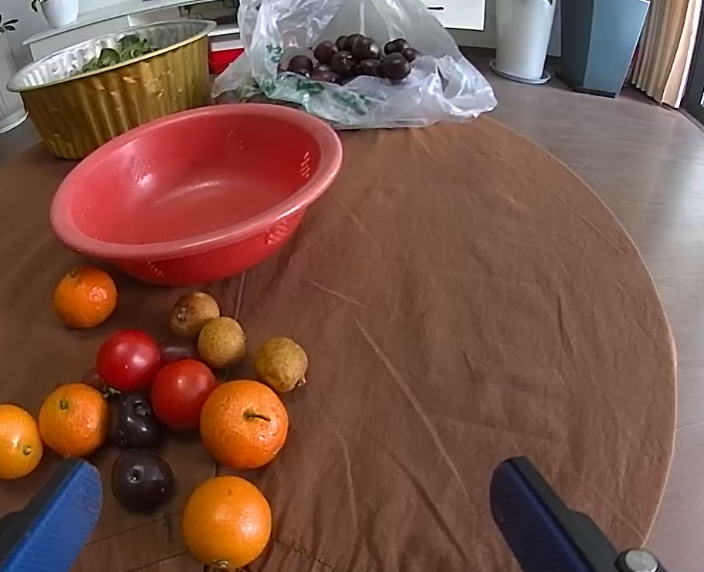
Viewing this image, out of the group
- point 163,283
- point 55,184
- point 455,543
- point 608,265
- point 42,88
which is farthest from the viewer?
point 55,184

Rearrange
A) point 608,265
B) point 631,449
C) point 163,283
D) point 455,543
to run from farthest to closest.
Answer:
1. point 608,265
2. point 163,283
3. point 631,449
4. point 455,543

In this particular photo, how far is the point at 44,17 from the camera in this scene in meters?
1.66

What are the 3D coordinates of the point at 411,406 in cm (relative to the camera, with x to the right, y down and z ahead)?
(3.0, 5.8, 22.5)

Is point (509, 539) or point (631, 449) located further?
point (631, 449)

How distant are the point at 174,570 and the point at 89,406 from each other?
86 millimetres

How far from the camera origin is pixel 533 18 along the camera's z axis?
5.600 feet

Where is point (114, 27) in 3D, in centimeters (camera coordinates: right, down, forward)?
(-97.5, -115.1, 164.1)

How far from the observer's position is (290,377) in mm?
217

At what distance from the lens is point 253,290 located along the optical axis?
0.28 metres

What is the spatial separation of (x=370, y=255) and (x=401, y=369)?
0.09 meters

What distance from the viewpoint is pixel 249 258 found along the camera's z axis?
0.881 feet

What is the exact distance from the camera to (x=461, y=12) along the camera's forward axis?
177.0cm

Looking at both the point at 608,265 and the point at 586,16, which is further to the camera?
the point at 586,16

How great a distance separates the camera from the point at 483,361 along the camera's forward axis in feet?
0.81

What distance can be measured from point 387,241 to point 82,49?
50.0 centimetres

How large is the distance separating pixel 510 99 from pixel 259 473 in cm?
195.0

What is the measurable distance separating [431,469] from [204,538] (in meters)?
0.10

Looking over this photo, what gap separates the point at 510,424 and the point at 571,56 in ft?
7.45

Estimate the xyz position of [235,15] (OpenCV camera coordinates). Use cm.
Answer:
(-51.4, -130.8, 195.6)

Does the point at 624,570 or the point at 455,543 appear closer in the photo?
the point at 624,570

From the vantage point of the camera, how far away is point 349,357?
24.7cm

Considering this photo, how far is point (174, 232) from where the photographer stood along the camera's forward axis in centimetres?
32.0
